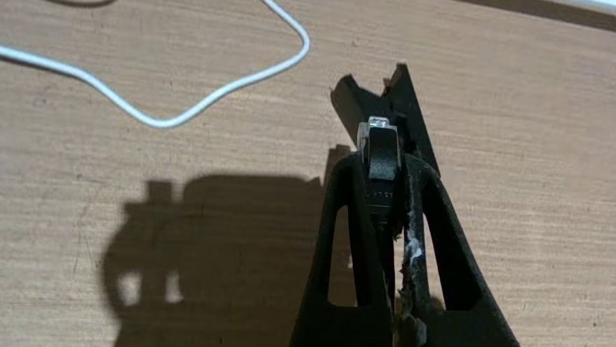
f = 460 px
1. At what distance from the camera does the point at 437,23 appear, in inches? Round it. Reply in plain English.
The estimated depth of the point at 437,23 from the camera is 9 in.
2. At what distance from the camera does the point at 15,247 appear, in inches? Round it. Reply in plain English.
The estimated depth of the point at 15,247 from the camera is 6 in.
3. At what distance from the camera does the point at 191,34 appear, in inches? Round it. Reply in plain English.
The estimated depth of the point at 191,34 from the camera is 8 in.
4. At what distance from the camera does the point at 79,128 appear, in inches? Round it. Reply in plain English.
The estimated depth of the point at 79,128 from the camera is 7 in.
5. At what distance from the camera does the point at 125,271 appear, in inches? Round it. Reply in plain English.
The estimated depth of the point at 125,271 from the camera is 6 in.
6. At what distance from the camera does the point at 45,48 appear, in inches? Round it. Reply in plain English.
The estimated depth of the point at 45,48 from the camera is 7 in.
